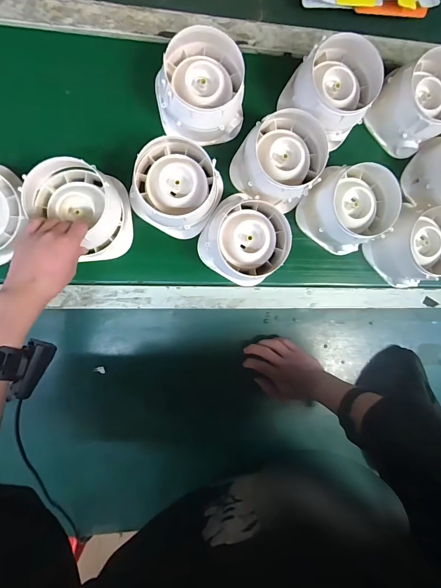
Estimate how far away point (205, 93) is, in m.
0.450
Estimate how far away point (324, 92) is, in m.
0.486
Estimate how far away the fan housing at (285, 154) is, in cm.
53.6
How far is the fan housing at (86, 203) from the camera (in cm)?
49.2
